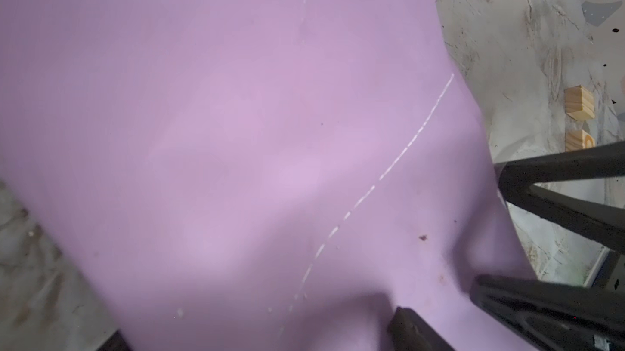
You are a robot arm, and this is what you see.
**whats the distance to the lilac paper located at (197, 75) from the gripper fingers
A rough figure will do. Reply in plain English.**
Roughly 78 mm.

